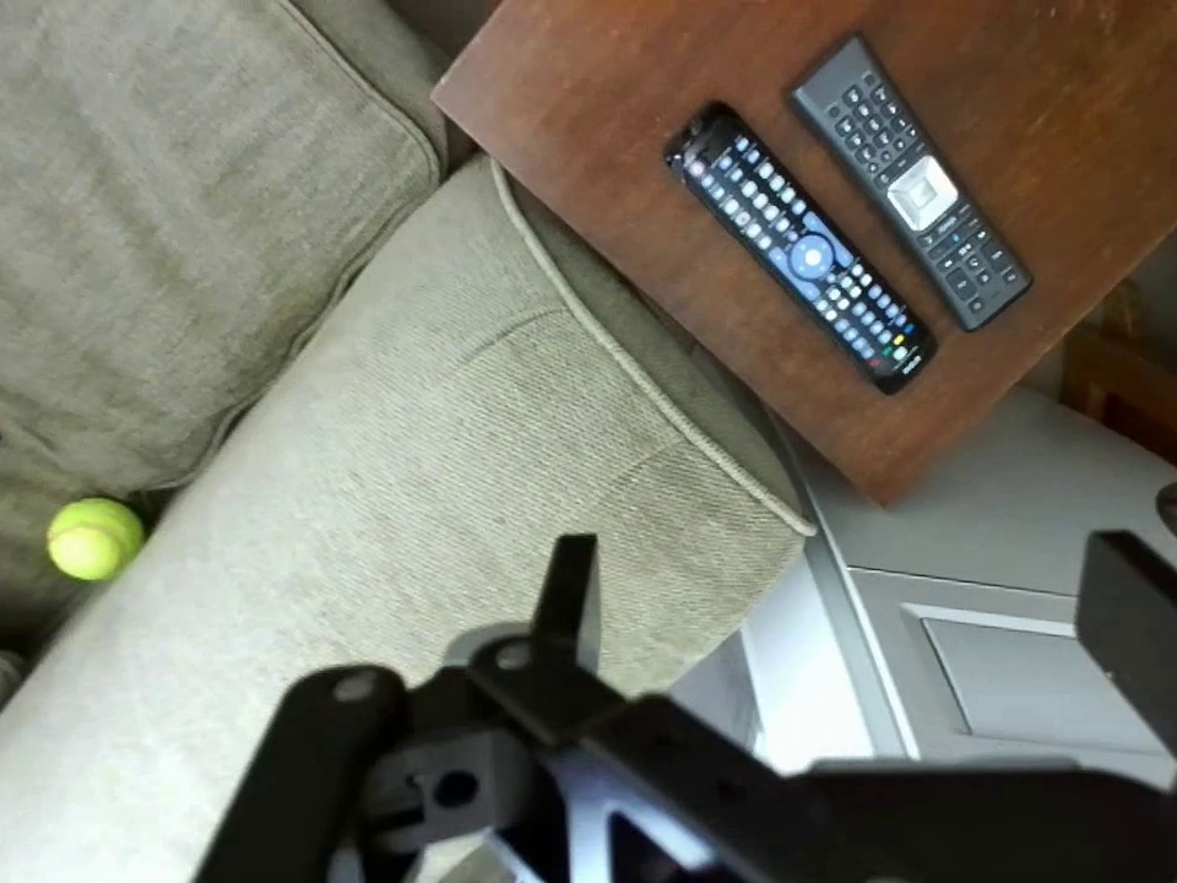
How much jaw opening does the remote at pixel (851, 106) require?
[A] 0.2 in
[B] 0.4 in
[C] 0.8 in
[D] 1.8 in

[D] 1.8 in

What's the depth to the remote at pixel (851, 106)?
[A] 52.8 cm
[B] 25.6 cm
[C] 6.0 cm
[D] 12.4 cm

[A] 52.8 cm

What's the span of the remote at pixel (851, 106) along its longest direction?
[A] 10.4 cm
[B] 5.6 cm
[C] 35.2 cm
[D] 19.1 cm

[D] 19.1 cm

